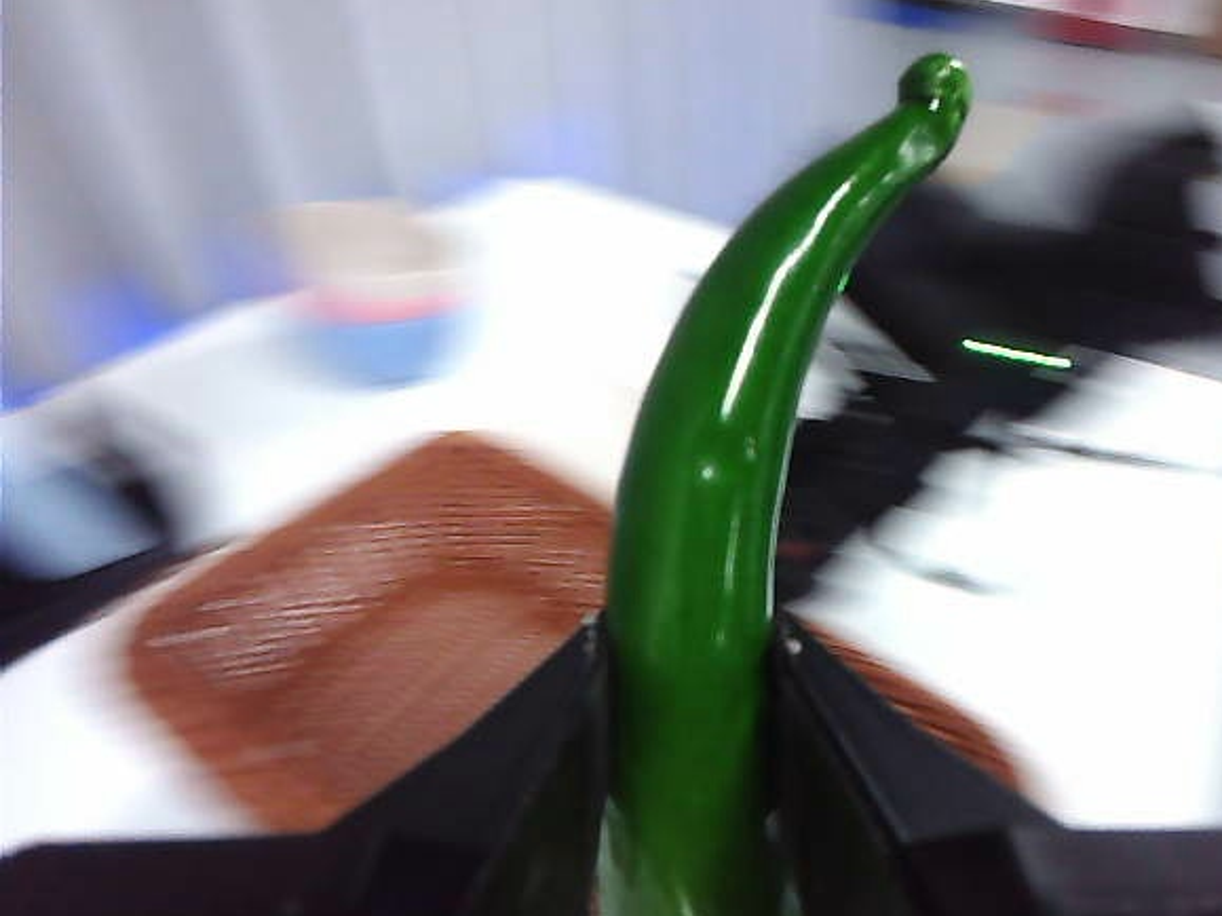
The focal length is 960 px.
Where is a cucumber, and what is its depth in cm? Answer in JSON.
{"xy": [729, 520], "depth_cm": 11.6}
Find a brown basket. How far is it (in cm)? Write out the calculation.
Position in the image: (359, 644)
Endpoints: (190, 748), (575, 492)
Size in the image = sqrt((575 - 190)^2 + (748 - 492)^2) = 462 px
Actual size ≈ 22.1 cm
Distance from the camera = focal length * actual size / size in the image = 960 * 22.1 / 462 = 45.9 cm
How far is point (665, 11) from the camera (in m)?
1.19
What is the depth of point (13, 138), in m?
0.69
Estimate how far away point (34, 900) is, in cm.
5.2
